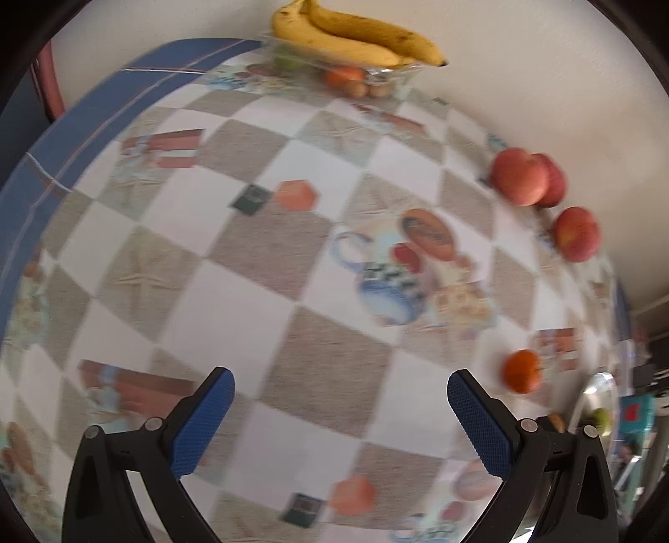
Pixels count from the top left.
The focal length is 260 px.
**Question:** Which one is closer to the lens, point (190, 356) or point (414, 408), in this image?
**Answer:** point (190, 356)

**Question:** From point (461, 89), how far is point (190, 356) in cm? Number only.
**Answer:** 45.2

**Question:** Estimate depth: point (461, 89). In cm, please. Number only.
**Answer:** 25.7

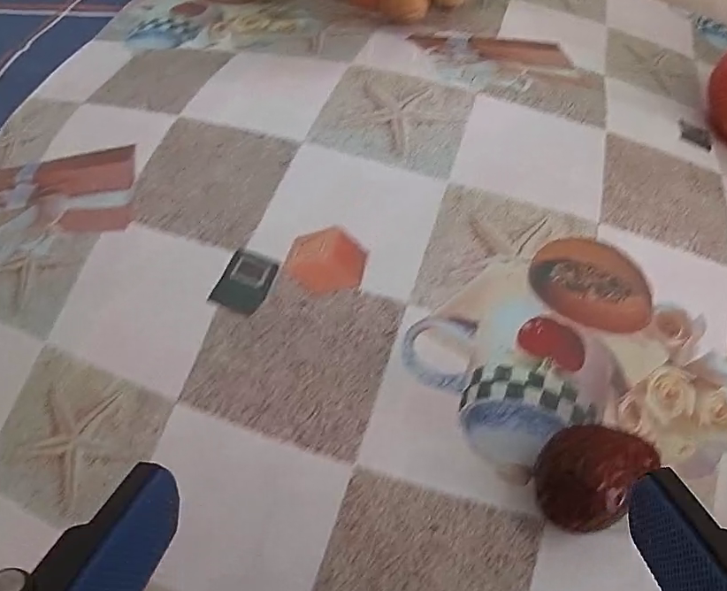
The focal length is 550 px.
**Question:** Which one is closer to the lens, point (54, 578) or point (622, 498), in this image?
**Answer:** point (54, 578)

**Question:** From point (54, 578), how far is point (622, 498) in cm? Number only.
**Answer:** 14.5

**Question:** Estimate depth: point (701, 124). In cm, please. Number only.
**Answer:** 25.3

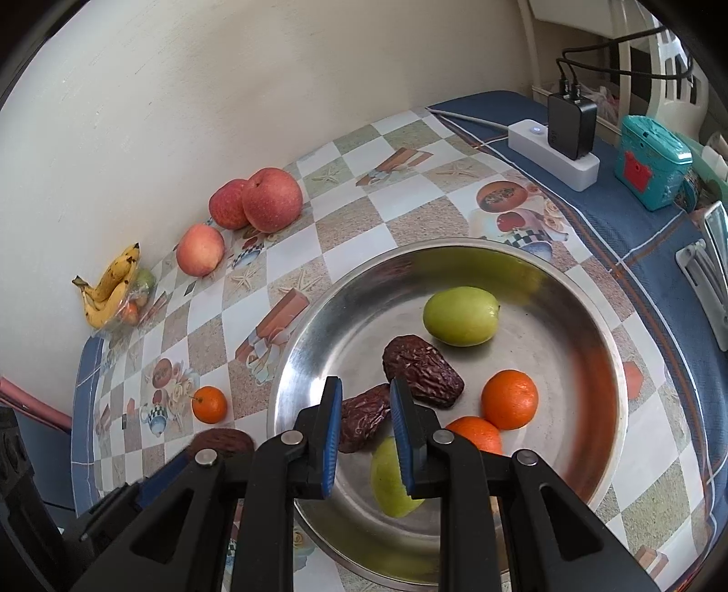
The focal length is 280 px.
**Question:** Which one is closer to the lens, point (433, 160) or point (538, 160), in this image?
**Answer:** point (538, 160)

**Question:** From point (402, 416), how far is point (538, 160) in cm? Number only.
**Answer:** 31.1

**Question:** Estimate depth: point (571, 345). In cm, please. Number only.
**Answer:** 14.4

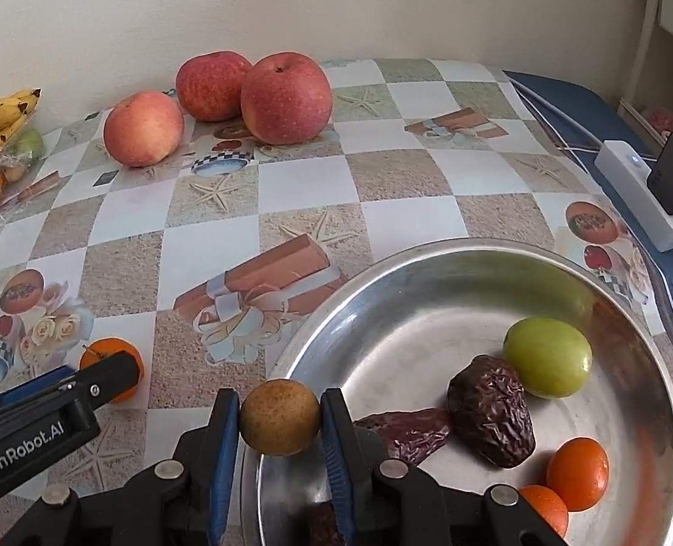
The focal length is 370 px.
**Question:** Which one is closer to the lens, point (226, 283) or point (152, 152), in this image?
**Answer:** point (226, 283)

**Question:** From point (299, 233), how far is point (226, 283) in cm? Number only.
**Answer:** 5.4

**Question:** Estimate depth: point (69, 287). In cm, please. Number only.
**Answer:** 21.3

